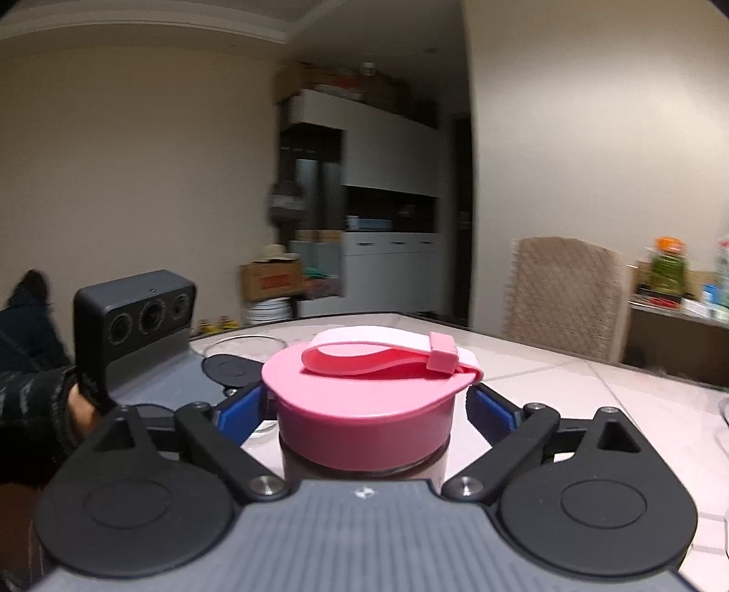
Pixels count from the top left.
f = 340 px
What's the spatial distance between the point at [244, 61] and the pink cap at [365, 410]? Use a full sentence. -> A string stretched from the point at [244, 61] to the pink cap at [365, 410] would measure 9.0 feet.
How far is the pink cap at [365, 410] from me, looking through this camera? Use a full sentence. -> The distance between the lens and the pink cap at [365, 410] is 0.3 feet.
What distance separates the point at [244, 61] from the camera? Use a full sentence. -> The point at [244, 61] appears at a camera distance of 6.3 feet.
does the camera sit more than 1.4 feet from the point at [517, 44]
Answer yes or no. -> Yes.
Quick check: how far is the point at [517, 44] from the point at [87, 281]? Use a full sentence. -> From the point at [517, 44] to the point at [87, 281] it is 8.8 feet.
Give me the direct distance from the point at [253, 174] to the point at [459, 160]. Use a full sentence. -> Going straight from the point at [253, 174] to the point at [459, 160] covers 6.3 feet.
I'd like the distance from the camera to the point at [253, 174]. Use a full sentence. -> From the viewpoint of this photo, the point at [253, 174] is 7.2 feet away.
Order the point at [316, 146] and the point at [459, 160] by distance to the camera: which is closest? Use a full sentence. -> Between the point at [459, 160] and the point at [316, 146], the nearer to the camera turns out to be the point at [316, 146].
